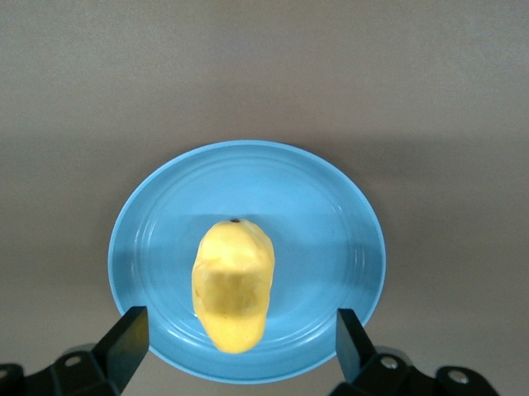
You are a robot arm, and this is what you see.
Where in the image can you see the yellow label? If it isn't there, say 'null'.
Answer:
null
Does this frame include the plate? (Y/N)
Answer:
Y
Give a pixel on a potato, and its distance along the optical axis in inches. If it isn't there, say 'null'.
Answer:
233,283, 7.5 inches
